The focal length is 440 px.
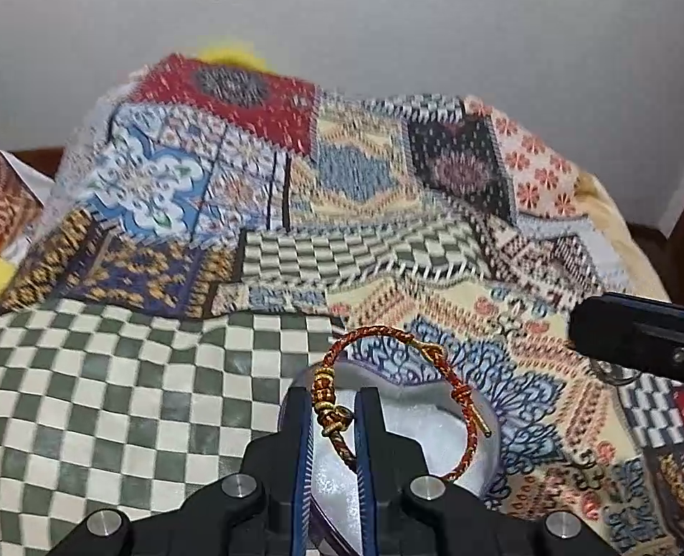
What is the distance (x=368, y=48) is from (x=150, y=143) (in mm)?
1006

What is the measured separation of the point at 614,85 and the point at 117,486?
183.4 cm

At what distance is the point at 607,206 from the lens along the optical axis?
1.949ft

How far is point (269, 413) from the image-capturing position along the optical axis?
20.5cm

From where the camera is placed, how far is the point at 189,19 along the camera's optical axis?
41.41 inches

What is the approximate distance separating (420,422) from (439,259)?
169 mm

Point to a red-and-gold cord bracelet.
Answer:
(408,380)

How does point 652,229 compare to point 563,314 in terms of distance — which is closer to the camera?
point 563,314

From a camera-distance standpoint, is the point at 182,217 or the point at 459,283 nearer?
the point at 459,283

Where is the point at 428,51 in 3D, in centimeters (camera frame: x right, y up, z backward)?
(26.9, 70.4, -122.3)

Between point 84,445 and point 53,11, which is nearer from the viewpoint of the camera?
point 84,445

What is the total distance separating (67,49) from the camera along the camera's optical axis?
101.0 centimetres

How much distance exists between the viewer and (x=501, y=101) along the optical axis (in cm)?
136.1

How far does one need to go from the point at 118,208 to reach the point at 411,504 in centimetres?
35.5

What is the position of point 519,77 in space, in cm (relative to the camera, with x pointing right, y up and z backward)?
(60.4, 68.4, -130.7)

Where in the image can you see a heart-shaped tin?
(421,422)

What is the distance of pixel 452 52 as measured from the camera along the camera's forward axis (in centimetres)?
123.0

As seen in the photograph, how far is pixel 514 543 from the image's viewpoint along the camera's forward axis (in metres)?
0.064

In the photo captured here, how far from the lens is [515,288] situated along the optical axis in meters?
0.315

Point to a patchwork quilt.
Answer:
(392, 230)
